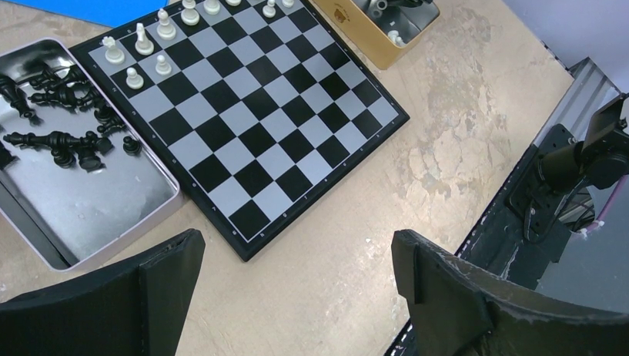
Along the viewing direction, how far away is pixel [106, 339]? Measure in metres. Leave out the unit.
0.079
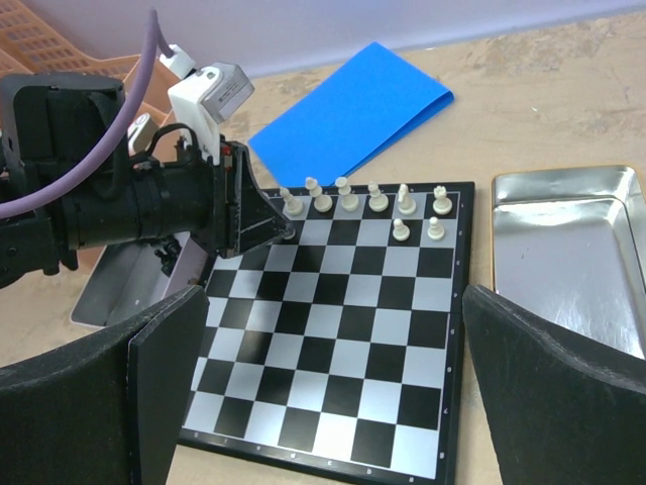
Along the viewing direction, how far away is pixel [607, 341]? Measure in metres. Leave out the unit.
0.325
